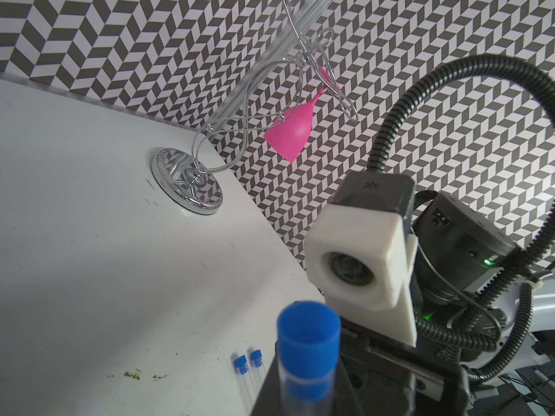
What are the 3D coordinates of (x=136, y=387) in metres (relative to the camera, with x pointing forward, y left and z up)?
(0.227, 0.136, -0.164)

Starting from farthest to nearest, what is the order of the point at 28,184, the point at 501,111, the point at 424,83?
the point at 501,111
the point at 28,184
the point at 424,83

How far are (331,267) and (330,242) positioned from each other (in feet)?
0.041

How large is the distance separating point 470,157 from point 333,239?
2.256 feet

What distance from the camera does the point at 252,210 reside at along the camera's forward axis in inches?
25.92

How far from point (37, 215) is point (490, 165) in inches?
32.94

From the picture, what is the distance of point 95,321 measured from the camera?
0.780ft

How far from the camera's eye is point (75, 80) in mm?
407

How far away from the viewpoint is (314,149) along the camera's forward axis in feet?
2.264

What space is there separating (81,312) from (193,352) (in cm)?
12.5

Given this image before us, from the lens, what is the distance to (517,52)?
51.2cm

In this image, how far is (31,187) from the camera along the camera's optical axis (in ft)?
0.902

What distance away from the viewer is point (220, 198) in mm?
521

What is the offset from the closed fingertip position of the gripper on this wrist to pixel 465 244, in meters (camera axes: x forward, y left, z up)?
(0.053, -0.118, 0.033)

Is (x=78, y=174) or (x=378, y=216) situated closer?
(x=378, y=216)

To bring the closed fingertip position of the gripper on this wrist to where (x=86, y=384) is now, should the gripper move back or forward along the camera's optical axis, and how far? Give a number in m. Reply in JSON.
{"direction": "forward", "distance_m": 0.113}

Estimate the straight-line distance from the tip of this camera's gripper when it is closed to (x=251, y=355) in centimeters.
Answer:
30.2

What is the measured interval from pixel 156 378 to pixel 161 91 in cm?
50.6

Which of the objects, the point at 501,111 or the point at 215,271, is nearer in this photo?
the point at 215,271

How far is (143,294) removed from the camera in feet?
0.945

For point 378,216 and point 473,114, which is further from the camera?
point 473,114

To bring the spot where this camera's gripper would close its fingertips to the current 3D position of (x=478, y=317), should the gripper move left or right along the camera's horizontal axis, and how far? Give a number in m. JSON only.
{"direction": "right", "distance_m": 0.127}

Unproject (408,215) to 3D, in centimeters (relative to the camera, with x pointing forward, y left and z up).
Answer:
(7.8, -4.6, -0.3)

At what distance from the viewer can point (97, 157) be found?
0.365 m

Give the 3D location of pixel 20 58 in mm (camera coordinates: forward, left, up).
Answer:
(345, 336, 182)

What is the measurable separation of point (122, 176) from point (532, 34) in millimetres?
874

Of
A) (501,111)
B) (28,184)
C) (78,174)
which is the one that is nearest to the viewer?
(28,184)
